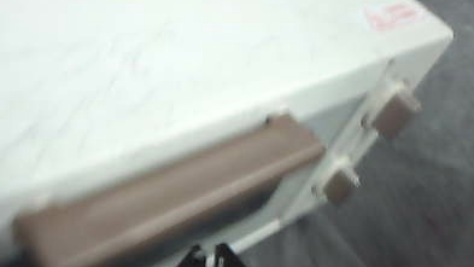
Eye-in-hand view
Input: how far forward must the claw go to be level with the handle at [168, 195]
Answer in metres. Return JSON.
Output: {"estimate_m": 0.070}
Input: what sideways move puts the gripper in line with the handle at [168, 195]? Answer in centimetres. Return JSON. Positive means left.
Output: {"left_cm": 1.6}
